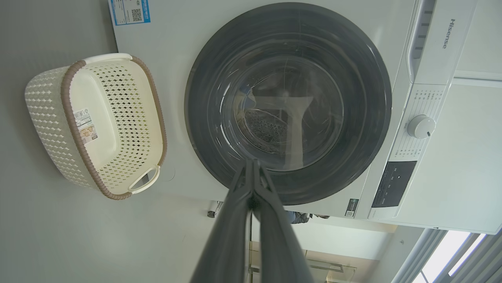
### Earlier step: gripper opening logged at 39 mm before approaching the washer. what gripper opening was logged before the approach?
39 mm

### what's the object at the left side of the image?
It's a cream plastic basket with holes in its sides and a brown rim.

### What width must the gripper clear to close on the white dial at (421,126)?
Something like 5.2 cm.

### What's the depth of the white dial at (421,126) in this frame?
The white dial at (421,126) sits about 39.1 cm away.

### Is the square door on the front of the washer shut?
The door is round, not square.

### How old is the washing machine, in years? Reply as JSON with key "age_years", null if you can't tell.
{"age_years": null}

